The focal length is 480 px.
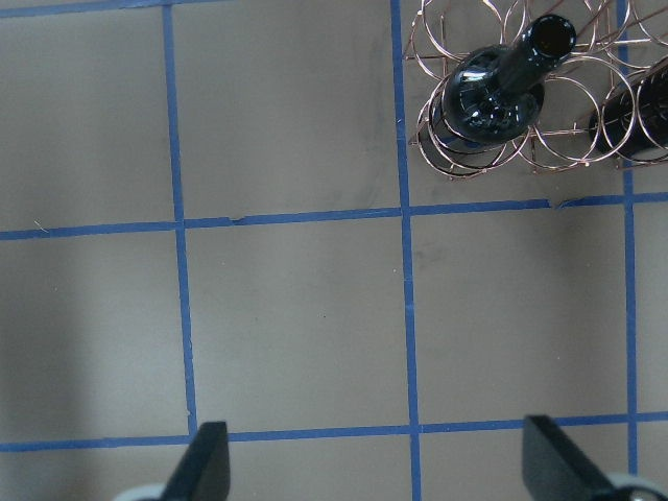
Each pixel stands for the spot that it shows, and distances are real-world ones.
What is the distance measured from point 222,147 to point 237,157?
0.061ft

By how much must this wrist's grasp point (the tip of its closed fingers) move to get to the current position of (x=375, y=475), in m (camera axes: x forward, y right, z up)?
(0.377, 0.028, -0.194)

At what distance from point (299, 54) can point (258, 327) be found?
0.30 meters

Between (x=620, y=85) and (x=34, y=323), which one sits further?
(x=34, y=323)

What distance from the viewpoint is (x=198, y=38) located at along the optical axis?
0.51m

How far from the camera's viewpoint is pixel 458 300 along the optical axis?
1.718ft

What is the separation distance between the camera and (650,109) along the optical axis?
391 millimetres

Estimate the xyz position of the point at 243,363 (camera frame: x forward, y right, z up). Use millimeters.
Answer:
(532, -106, -129)

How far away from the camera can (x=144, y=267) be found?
20.78 inches

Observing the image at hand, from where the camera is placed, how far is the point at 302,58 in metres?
0.51

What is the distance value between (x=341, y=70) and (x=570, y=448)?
46.1 centimetres

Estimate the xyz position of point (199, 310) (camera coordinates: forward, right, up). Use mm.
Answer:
(530, -154, -69)

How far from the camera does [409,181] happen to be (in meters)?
0.52

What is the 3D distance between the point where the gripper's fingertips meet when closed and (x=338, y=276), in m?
0.37

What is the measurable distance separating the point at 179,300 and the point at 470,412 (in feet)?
1.12

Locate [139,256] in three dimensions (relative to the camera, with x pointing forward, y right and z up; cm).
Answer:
(52.7, -22.0, -1.0)

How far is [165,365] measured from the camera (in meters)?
0.53

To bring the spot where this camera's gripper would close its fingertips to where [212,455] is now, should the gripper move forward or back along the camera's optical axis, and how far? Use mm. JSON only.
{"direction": "back", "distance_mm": 34}

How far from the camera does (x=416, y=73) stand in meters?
0.51

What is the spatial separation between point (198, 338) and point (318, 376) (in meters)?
0.14

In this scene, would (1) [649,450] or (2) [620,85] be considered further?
(1) [649,450]

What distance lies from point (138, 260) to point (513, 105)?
407mm

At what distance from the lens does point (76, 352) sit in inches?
21.04

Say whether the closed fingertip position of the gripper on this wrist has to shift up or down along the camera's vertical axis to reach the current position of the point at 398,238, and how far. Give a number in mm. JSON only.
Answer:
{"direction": "up", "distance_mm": 70}
